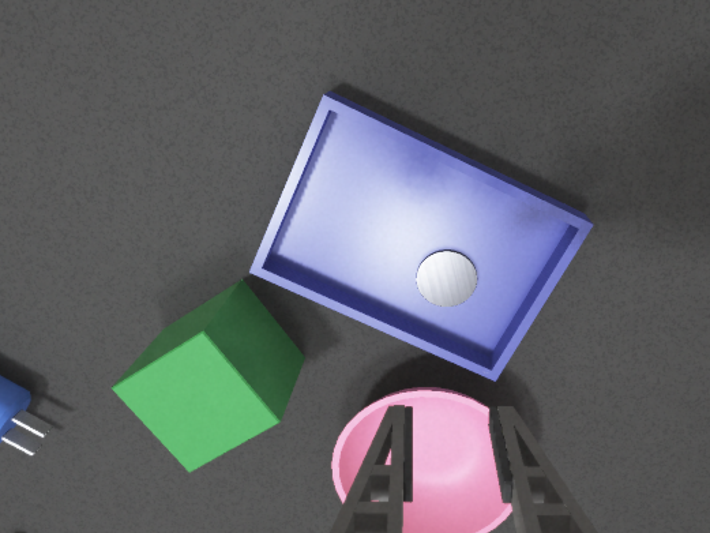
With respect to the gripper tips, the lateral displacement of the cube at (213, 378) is 8 cm to the left.
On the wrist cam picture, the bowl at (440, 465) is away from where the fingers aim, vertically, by 10 cm down.
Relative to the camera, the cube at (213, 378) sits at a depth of 21 cm.
